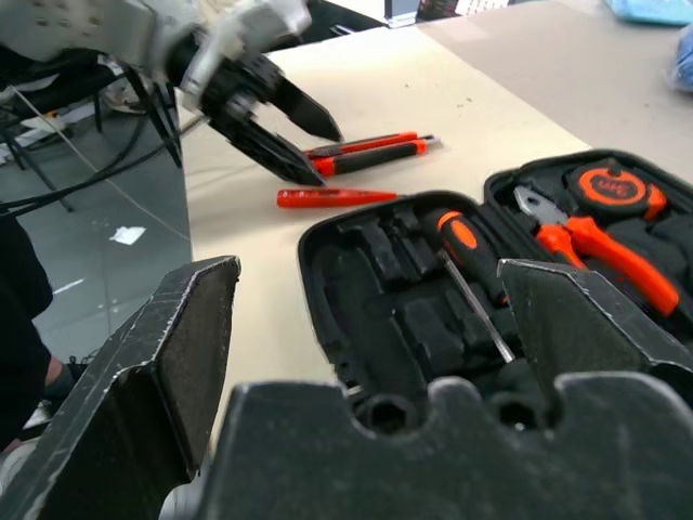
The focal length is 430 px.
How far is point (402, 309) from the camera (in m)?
0.26
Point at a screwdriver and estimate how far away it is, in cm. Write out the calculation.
Position in the image: (444, 224)
Edges: (460, 263), (483, 239)
Apparent size = sqrt((483 - 460)^2 + (263 - 239)^2) = 33 px
Physical size ≈ 2.4 cm
Depth = focal length * physical size / apparent size = 430 * 2.4 / 33 = 31.3 cm
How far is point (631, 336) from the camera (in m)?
0.06
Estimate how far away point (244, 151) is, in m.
0.35
